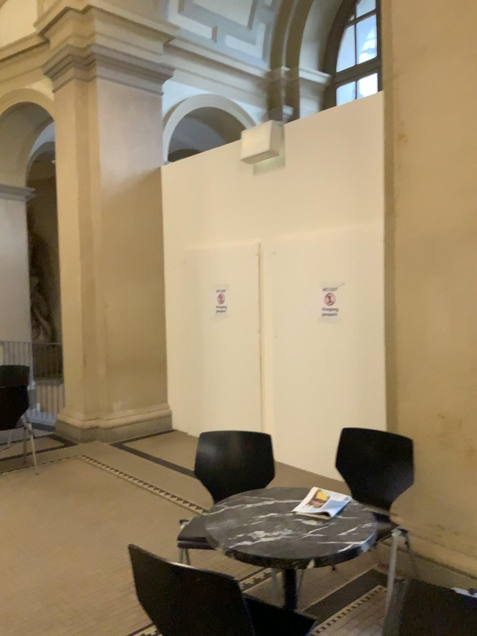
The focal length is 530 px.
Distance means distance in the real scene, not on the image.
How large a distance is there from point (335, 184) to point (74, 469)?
338 centimetres

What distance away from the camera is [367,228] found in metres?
4.20

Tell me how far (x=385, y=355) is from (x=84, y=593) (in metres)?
2.08

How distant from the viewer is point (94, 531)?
3529 millimetres

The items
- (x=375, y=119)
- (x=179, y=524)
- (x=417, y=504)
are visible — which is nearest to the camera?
(x=417, y=504)

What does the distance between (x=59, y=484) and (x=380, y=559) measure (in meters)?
2.67

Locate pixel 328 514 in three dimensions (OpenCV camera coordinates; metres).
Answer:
(0.34, 0.75, 2.03)

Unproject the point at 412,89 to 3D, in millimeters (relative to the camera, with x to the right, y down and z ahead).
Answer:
(925, -1212, 2844)

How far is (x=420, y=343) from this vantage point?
113 inches

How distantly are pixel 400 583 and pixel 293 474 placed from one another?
1951 mm

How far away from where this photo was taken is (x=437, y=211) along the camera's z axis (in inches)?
109

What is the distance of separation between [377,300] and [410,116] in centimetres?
164

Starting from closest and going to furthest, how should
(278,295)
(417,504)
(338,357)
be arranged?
(417,504) → (338,357) → (278,295)

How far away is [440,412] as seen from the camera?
2.80 m

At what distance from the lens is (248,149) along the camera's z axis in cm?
498

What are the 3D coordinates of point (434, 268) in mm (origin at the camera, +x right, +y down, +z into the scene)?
(1025, -251, 2793)

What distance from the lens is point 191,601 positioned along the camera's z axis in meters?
1.52

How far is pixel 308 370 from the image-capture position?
15.4 ft

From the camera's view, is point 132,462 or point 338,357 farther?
point 132,462

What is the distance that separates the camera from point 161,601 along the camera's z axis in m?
1.60

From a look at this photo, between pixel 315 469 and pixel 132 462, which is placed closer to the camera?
pixel 315 469

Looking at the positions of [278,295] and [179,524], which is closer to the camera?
[179,524]

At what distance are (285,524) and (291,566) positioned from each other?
0.20m
